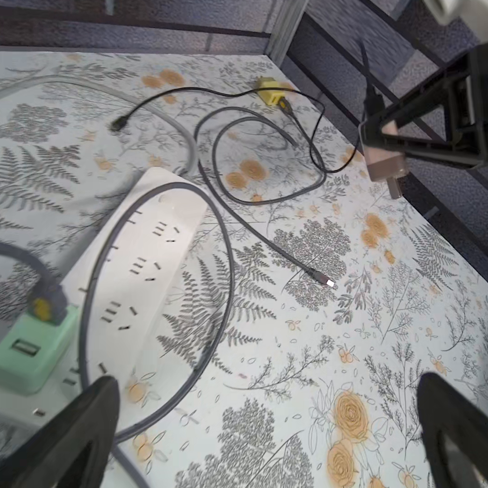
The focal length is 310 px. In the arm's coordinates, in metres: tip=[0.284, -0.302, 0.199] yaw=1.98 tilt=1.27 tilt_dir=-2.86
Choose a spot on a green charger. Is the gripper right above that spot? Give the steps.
Green charger: at (31, 352)
Where the gripper would land: (162, 469)
Gap right in the picture ~ -0.090 m
Gap up in the picture ~ 0.032 m
Picture right, in the arm's axes = (cos(yaw), sin(yaw)) = (cos(1.98), sin(1.98)) = (-0.398, 0.917)
Picture up, in the arm's axes = (-sin(yaw), cos(yaw)) = (-0.917, -0.398)
Move = gap right * picture right + gap up * picture up = -0.090 * (-0.398, 0.917) + 0.032 * (-0.917, -0.398) = (0.006, -0.095) m
New position = tip + move = (0.284, -0.302) + (0.006, -0.095) = (0.290, -0.397) m
Length of the move = sqrt(0.006**2 + (-0.095)**2) = 0.095 m
Lined up (within 0.02 m)? 0.095 >= 0.02, so no
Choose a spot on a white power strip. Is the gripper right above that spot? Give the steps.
White power strip: at (149, 246)
Where the gripper would land: (162, 469)
Gap right in the picture ~ -0.050 m
Gap up in the picture ~ 0.143 m
Picture right, in the arm's axes = (cos(yaw), sin(yaw)) = (cos(1.98), sin(1.98)) = (-0.398, 0.917)
Picture up, in the arm's axes = (-sin(yaw), cos(yaw)) = (-0.917, -0.398)
Move = gap right * picture right + gap up * picture up = -0.050 * (-0.398, 0.917) + 0.143 * (-0.917, -0.398) = (-0.111, -0.103) m
New position = tip + move = (0.284, -0.302) + (-0.111, -0.103) = (0.173, -0.405) m
Length of the move = sqrt((-0.111)**2 + (-0.103)**2) = 0.151 m
Lined up (within 0.02 m)? 0.151 >= 0.02, so no
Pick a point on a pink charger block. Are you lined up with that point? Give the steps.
Pink charger block: at (385, 162)
Where the gripper would land: (162, 469)
Gap right in the picture ~ 0.101 m
Gap up in the picture ~ 0.161 m
Picture right, in the arm's axes = (cos(yaw), sin(yaw)) = (cos(1.98), sin(1.98)) = (-0.398, 0.917)
Picture up, in the arm's axes = (-sin(yaw), cos(yaw)) = (-0.917, -0.398)
Move = gap right * picture right + gap up * picture up = 0.101 * (-0.398, 0.917) + 0.161 * (-0.917, -0.398) = (-0.188, 0.029) m
New position = tip + move = (0.284, -0.302) + (-0.188, 0.029) = (0.096, -0.273) m
Length of the move = sqrt((-0.188)**2 + 0.029**2) = 0.190 m
Lined up (within 0.02 m)? 0.190 >= 0.02, so no
